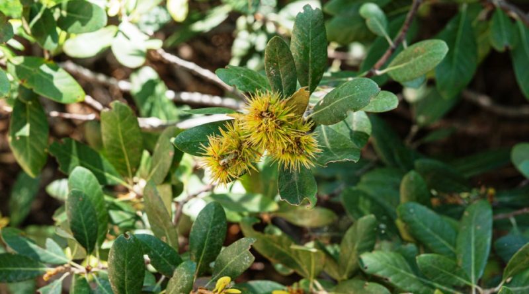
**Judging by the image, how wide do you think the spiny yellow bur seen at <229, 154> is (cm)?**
3cm

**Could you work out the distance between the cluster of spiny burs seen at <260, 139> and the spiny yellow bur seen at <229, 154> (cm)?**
2cm

